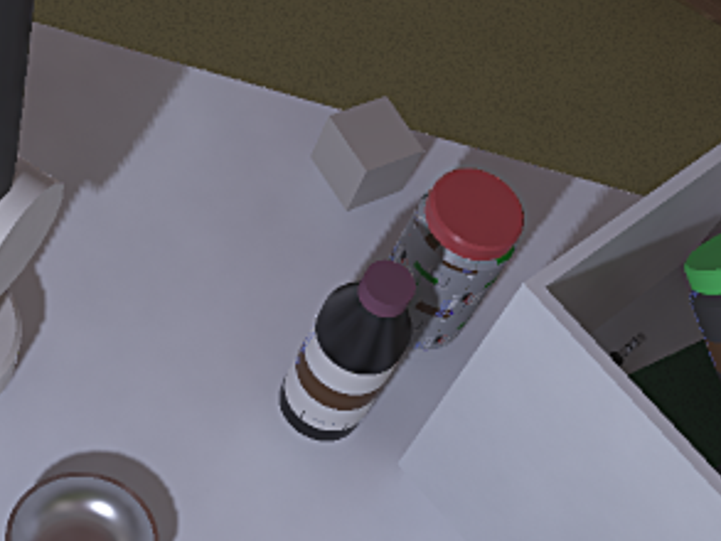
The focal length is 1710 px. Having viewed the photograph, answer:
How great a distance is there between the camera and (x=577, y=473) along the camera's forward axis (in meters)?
0.935

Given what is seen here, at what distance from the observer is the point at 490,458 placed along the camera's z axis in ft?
3.245

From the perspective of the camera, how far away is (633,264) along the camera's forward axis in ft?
3.452

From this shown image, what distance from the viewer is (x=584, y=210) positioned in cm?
122.2

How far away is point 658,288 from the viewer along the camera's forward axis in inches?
47.22

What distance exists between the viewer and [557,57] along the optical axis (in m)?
2.283

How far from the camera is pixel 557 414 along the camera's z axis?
0.922 metres
